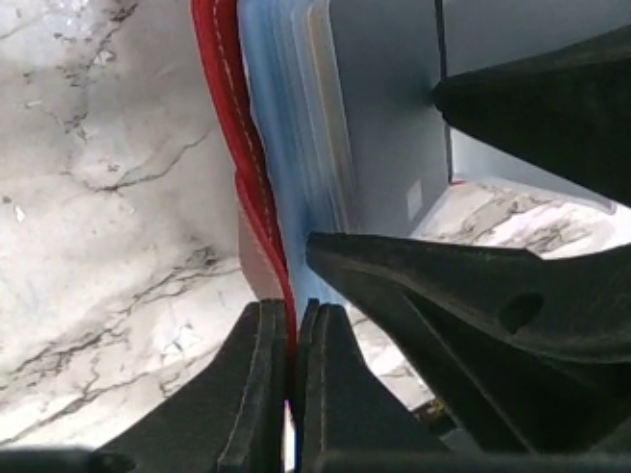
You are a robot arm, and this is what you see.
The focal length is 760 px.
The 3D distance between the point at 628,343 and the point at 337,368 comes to 3.9 centimeters.
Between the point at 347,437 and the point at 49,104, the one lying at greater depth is the point at 49,104.
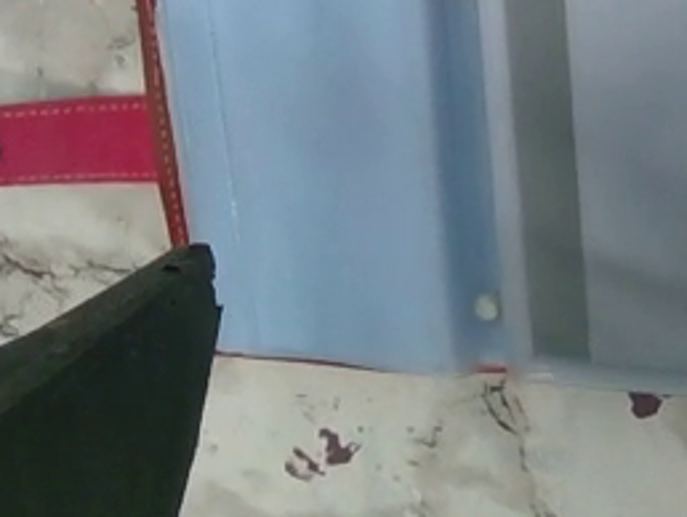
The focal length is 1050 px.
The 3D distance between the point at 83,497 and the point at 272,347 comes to 13.6 centimeters.
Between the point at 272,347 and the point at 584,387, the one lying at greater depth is the point at 272,347.
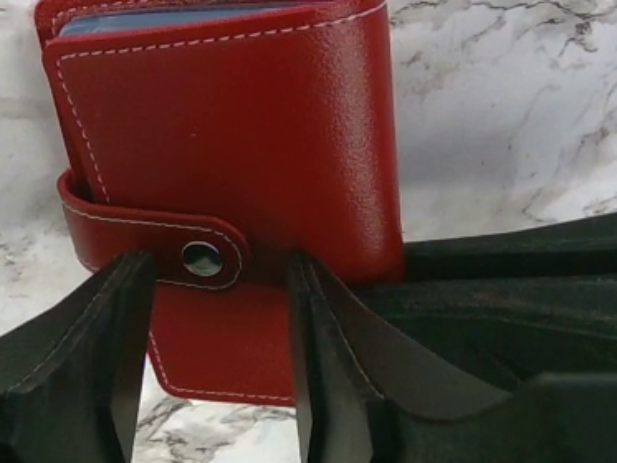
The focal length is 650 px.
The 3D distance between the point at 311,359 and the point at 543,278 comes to 5.1 centimeters.
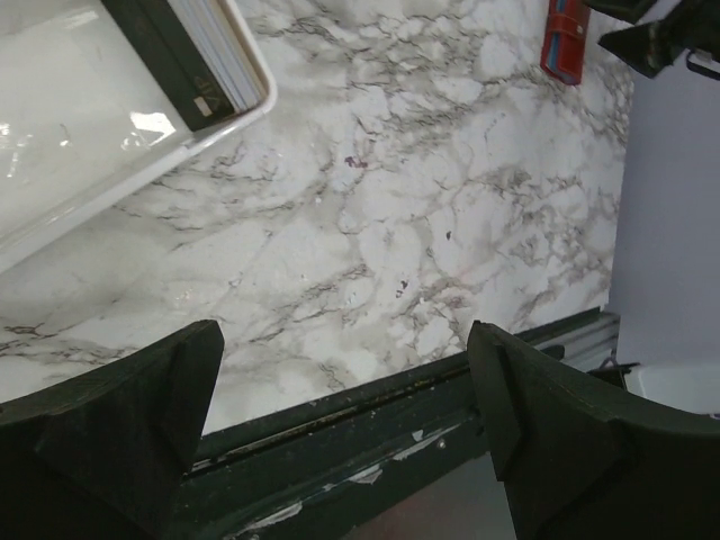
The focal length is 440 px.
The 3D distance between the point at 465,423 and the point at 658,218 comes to 49.6 centimeters.
